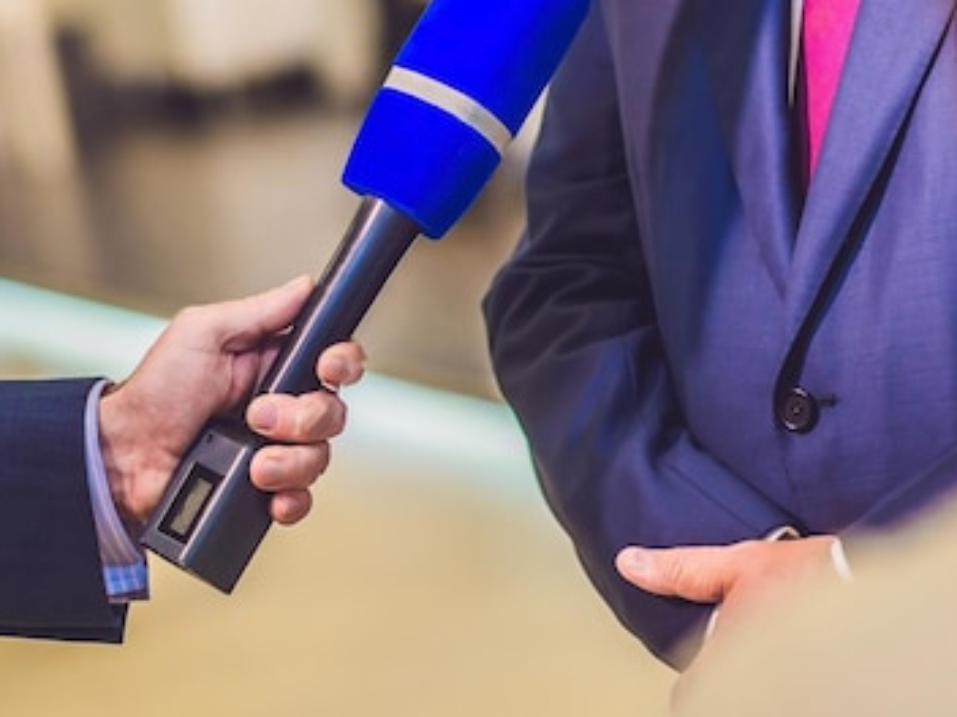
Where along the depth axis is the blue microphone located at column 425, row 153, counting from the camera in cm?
150 centimetres
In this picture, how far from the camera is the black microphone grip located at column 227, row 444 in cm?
150 centimetres
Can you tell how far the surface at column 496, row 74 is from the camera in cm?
152 centimetres
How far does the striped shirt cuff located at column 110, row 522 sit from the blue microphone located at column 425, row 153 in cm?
22 centimetres
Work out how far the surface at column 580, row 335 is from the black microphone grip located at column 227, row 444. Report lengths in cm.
27 centimetres
